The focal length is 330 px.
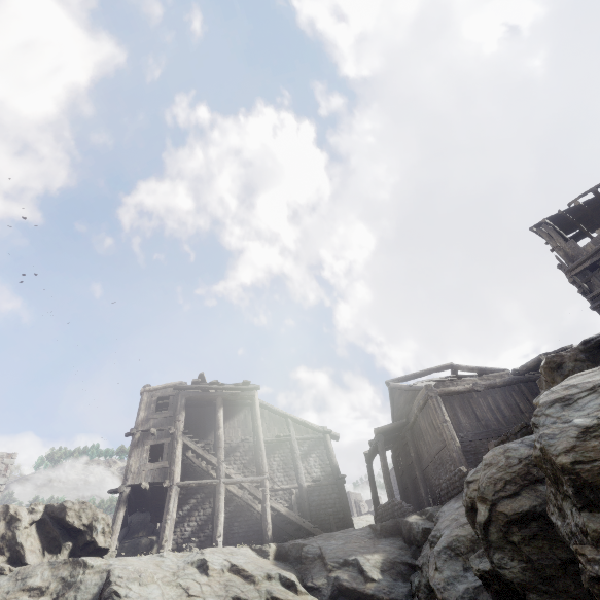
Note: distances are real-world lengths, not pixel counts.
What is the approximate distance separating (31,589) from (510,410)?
20355 millimetres

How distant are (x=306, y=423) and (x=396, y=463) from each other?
292 inches

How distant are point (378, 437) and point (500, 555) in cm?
1597

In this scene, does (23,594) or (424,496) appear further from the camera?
(424,496)

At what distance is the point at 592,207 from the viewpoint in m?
14.5

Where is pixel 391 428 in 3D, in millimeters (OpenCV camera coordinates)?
(5838, 8343, 21026)

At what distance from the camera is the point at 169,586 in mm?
10345

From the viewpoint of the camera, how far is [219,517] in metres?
15.8

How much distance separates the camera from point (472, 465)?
1506 centimetres

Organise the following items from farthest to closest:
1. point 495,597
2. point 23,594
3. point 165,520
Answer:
1. point 165,520
2. point 23,594
3. point 495,597

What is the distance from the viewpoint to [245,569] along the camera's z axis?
1155 cm

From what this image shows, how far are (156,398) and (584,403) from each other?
19973 mm

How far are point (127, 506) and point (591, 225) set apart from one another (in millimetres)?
26048

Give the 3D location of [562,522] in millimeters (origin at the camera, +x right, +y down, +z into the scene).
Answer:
(3511, 3000, 4405)

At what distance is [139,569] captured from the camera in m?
10.1

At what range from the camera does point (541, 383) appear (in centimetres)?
704

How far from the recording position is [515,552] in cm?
534

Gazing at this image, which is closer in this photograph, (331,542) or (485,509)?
(485,509)

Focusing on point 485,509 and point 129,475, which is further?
point 129,475

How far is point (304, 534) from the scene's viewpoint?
17882 mm

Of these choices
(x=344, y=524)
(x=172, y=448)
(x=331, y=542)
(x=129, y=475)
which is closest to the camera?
(x=331, y=542)

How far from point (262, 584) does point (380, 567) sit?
14.1ft

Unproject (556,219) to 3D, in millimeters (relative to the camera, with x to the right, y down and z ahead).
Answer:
(11501, -3539, 15075)
